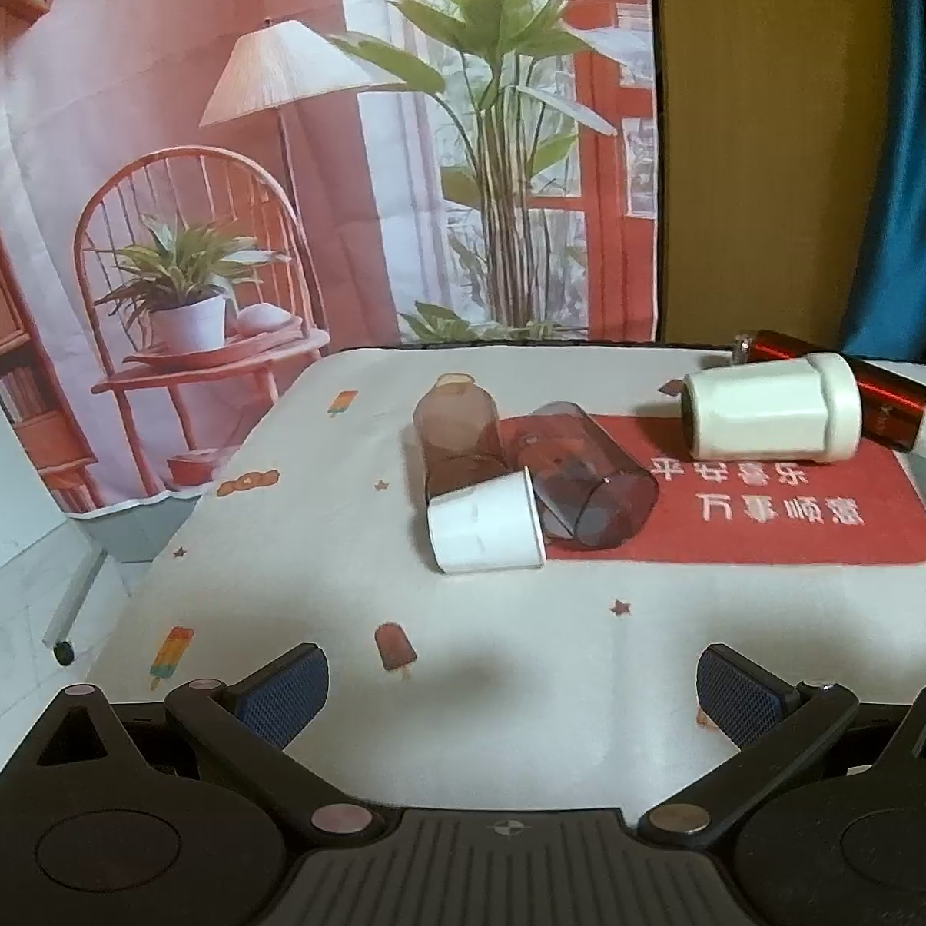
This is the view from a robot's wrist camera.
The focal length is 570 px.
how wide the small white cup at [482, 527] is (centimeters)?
Around 6.8 centimeters across.
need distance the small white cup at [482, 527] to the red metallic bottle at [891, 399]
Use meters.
roughly 0.377 meters
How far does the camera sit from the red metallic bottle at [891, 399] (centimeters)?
42.0 centimeters from the camera.
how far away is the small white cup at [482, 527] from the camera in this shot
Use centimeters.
It's 34.5 centimeters away.
